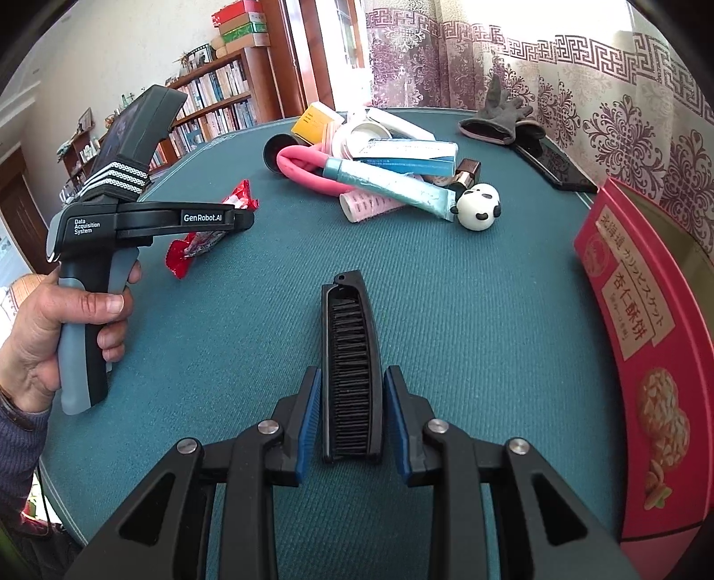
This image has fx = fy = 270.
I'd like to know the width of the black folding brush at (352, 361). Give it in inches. I'd say 1.1 inches.
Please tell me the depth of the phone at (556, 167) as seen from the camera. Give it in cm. Somewhere near 23.5 centimeters.
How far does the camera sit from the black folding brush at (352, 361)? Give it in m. Looks like 0.124 meters.
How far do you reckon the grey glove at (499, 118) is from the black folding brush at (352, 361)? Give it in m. Somewhere around 0.411 meters.
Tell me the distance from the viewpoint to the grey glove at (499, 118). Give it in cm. It's 29.3 centimeters away.
